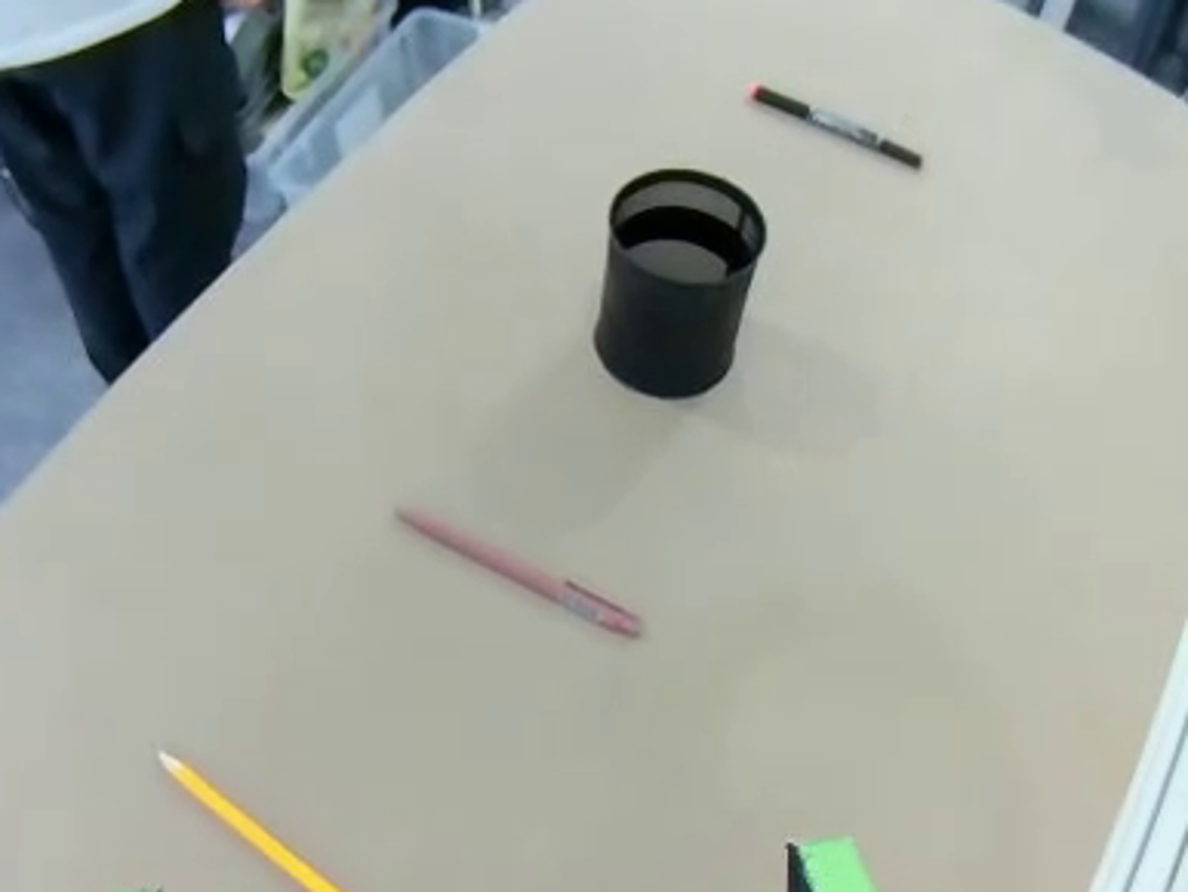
<question>To set a cup at the far right of the pair in the image, next to which object should it go, the yellow pen seen at (303, 875) or the red-brown pen seen at (521, 573)?
A: the red-brown pen
B: the yellow pen</question>
<answer>A</answer>
<question>Which side of the yellow pen seen at (303, 875) do I nudge, left or right, so it ends up closer to the middle of the image?
A: right
B: left</question>
<answer>B</answer>
